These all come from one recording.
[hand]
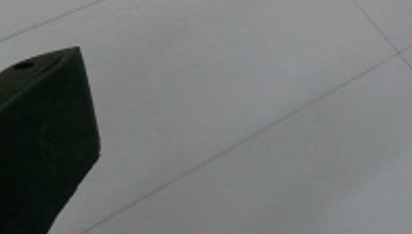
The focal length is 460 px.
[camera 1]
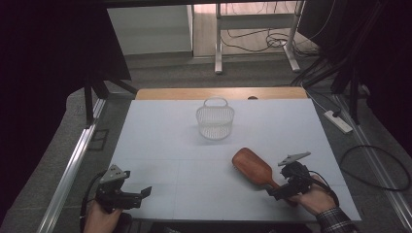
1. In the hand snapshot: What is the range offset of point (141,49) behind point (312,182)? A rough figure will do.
1 in
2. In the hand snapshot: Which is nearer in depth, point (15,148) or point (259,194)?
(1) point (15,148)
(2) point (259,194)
(1) point (15,148)
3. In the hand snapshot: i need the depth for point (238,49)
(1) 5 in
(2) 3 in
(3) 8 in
(3) 8 in
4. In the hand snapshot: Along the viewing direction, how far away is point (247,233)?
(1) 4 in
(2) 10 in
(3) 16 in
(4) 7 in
(4) 7 in
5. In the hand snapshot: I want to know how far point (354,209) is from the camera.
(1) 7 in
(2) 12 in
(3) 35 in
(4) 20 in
(1) 7 in
